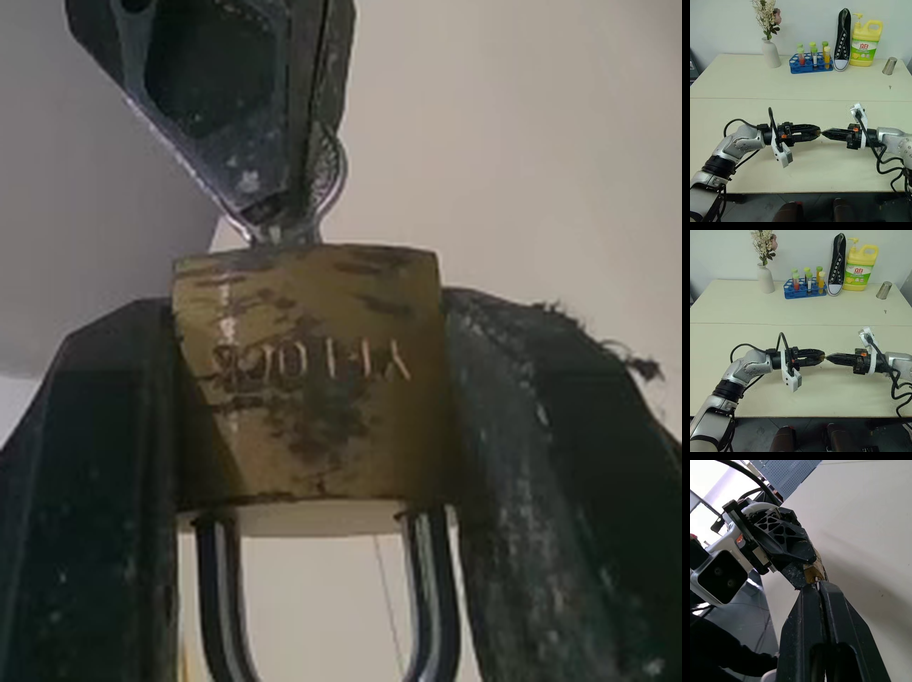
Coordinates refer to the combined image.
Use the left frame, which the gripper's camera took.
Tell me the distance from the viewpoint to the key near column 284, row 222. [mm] Close to 105 millimetres.
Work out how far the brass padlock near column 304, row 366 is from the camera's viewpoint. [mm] It's 91 millimetres away.
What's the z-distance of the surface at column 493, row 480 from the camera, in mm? It's about 84 millimetres away.
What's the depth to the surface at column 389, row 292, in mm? 95 millimetres.
